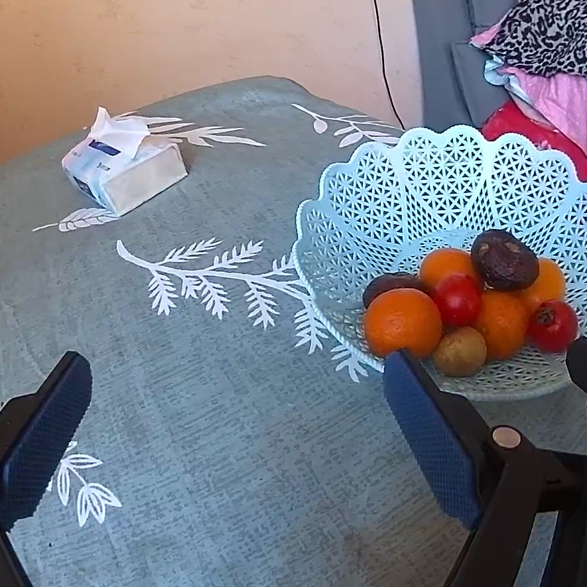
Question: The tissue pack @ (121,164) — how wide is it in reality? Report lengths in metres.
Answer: 0.084 metres

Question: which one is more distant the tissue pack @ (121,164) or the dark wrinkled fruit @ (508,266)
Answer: The tissue pack

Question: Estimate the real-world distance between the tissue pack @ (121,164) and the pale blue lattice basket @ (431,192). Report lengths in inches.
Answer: 10.9 inches

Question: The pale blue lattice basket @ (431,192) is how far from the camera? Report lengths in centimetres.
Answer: 28.2 centimetres

